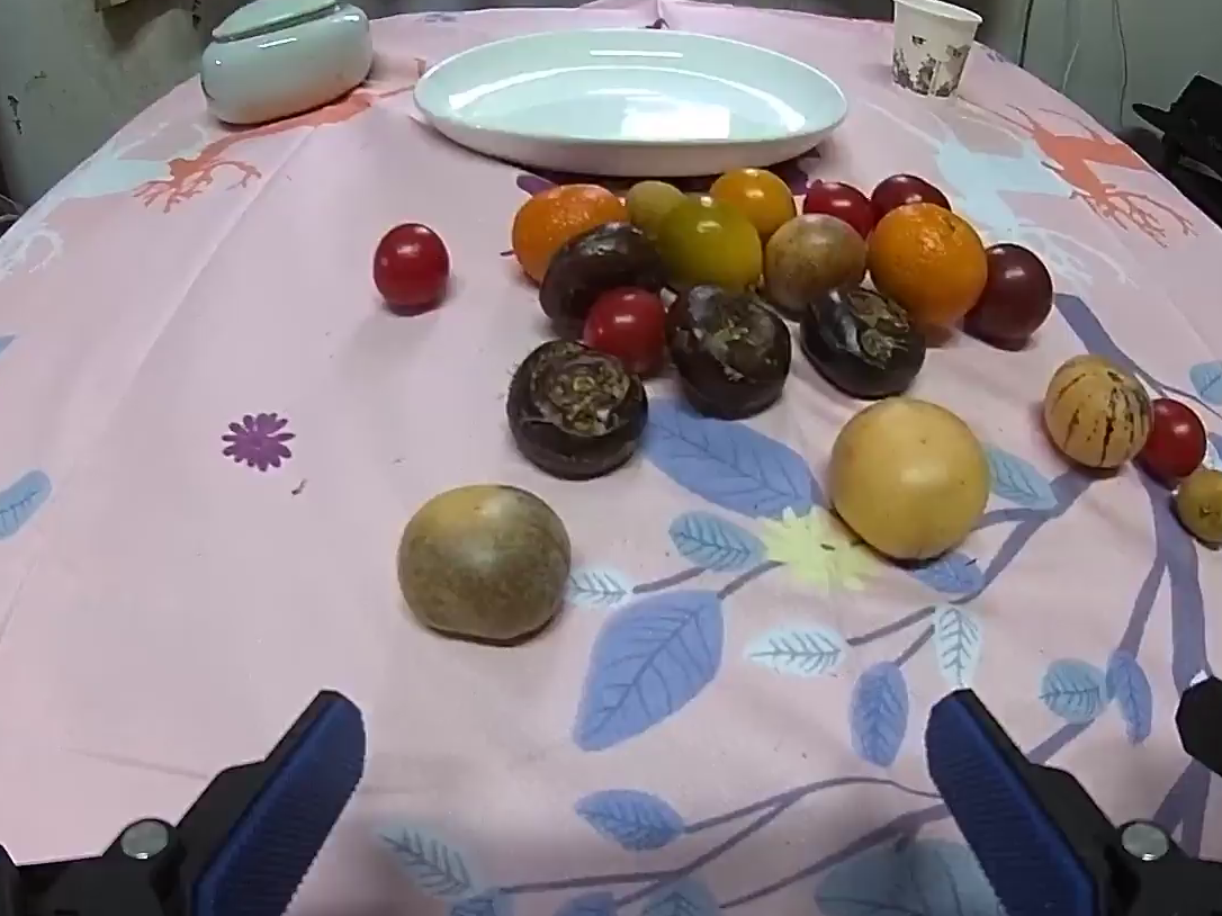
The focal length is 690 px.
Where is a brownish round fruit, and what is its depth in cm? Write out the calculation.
Location: (483, 563)
Endpoints: (399, 549), (570, 576)
Size in the image = sqrt((570 - 399)^2 + (576 - 549)^2) = 173 px
True size: about 4.0 cm
Depth = focal length * true size / size in the image = 690 * 4.0 / 173 = 16.0 cm
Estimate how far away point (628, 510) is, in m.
0.193
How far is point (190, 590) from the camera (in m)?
0.164
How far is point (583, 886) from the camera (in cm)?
12.6
